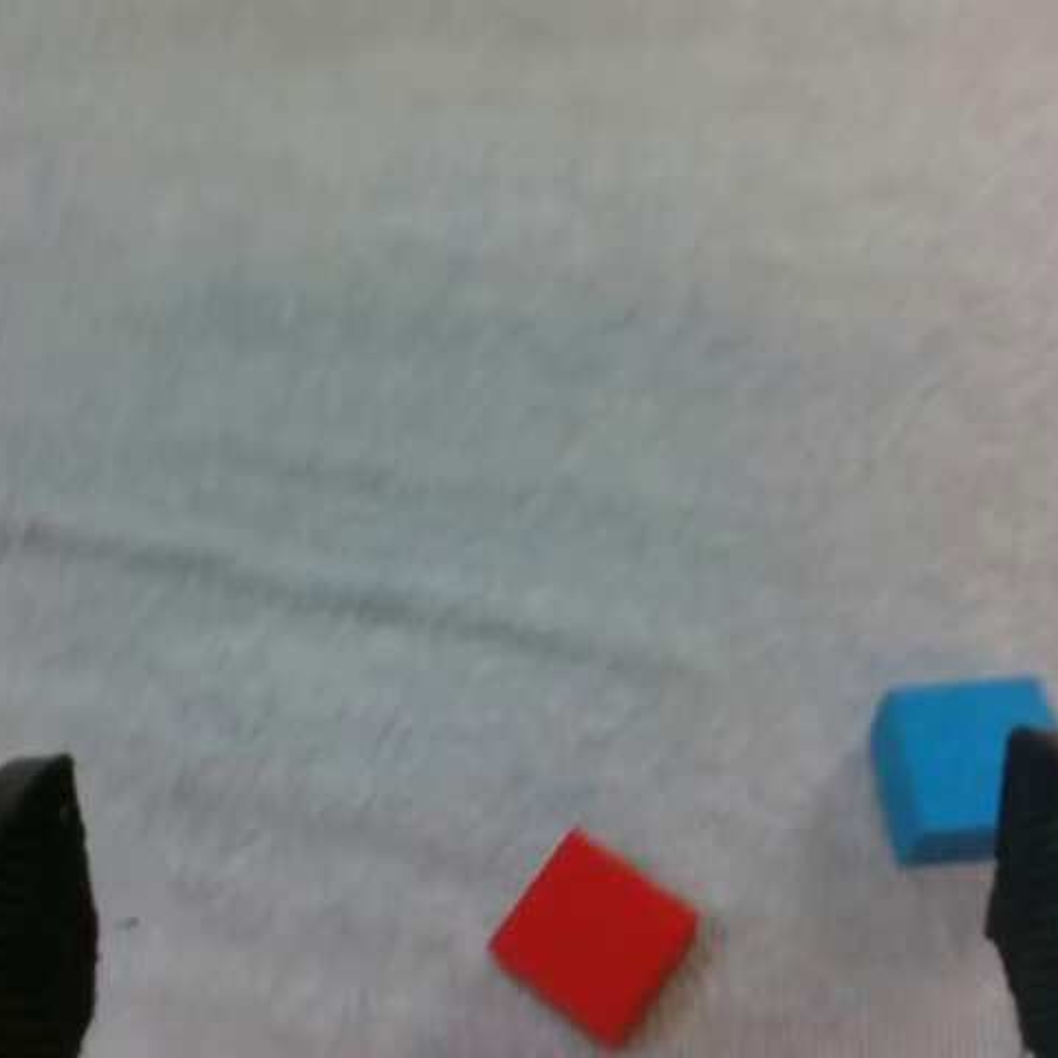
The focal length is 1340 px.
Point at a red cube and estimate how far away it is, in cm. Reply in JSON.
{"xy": [596, 937], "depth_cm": 35.1}
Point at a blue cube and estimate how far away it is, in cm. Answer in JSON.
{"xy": [940, 737], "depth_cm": 34.9}
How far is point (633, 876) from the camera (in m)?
0.356
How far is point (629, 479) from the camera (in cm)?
44.6
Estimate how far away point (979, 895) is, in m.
0.369
